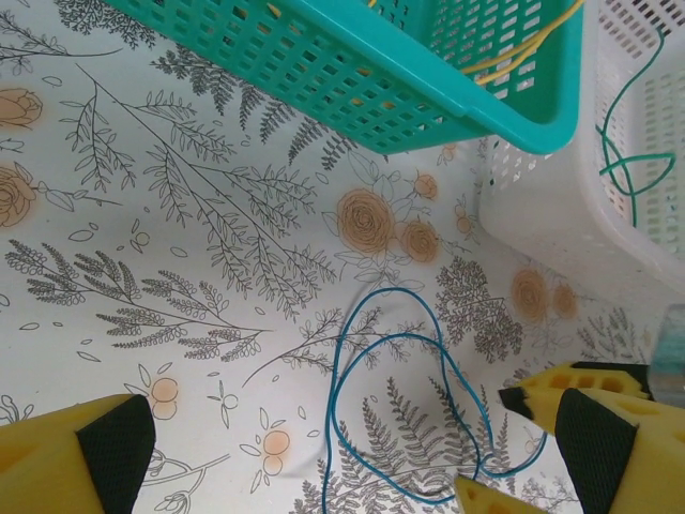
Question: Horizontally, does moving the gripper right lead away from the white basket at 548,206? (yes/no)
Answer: No.

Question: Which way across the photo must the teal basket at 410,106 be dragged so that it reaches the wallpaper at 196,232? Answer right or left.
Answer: Left.

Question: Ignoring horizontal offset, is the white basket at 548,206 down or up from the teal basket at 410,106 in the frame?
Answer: Down.

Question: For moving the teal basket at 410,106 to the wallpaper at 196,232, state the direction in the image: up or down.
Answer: Down.

